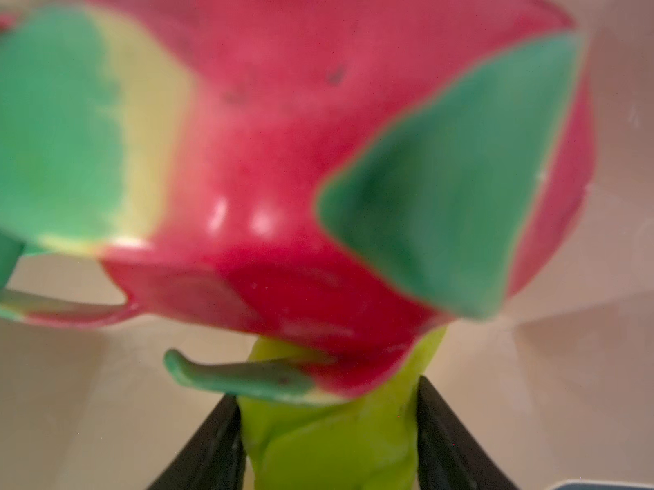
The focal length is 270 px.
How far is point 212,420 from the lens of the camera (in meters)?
0.069

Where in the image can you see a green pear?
(350, 449)

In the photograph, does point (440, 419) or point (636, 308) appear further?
point (636, 308)

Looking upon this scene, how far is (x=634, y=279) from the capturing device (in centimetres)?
9.4

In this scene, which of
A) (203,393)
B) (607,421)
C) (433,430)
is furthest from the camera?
(203,393)

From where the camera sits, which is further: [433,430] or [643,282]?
[643,282]

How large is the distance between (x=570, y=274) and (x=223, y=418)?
124mm

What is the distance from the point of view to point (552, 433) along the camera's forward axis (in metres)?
0.099

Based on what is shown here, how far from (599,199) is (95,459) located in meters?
0.207

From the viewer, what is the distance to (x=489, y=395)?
11.2cm

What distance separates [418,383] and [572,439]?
62mm

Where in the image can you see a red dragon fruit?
[264,148]

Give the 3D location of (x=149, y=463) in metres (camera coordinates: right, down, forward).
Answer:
(-0.074, 0.085, 0.113)

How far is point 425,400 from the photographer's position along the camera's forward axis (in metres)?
0.079

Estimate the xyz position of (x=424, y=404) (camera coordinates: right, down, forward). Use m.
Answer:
(0.027, 0.041, 0.078)

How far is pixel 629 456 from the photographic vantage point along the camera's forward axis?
0.089 m

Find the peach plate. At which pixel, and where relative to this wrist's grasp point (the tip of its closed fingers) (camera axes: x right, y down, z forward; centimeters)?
[52, 403], offset (-11.1, 0.8, 1.1)

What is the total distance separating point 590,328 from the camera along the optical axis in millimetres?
100

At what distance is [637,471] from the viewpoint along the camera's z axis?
87 millimetres

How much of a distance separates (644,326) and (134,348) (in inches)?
7.51
